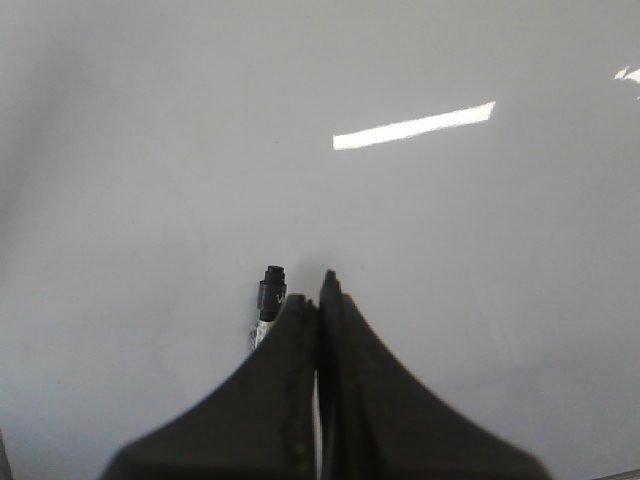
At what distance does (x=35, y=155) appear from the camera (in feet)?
1.305

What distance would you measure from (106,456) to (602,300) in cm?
43.2

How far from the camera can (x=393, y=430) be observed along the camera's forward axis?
0.065m

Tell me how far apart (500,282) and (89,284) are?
13.32 inches

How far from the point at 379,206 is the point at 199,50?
0.630 feet

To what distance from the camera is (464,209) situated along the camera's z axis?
405 millimetres

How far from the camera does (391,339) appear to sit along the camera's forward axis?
0.412m

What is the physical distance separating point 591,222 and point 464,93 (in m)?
0.148

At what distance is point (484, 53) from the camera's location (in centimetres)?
39.8

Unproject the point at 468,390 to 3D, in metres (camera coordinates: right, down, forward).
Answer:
(0.124, 0.145, 0.416)

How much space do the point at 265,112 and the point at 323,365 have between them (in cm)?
31.7

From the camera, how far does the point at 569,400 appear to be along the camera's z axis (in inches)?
16.42

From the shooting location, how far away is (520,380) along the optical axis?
41.6 centimetres

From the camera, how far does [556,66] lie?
1.304ft

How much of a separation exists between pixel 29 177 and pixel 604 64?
0.471m

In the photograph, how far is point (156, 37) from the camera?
394 millimetres

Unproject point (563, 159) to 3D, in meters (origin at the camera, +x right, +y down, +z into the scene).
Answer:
(0.197, -0.047, 0.402)

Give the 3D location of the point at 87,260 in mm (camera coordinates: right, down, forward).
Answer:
(-190, 35, 402)
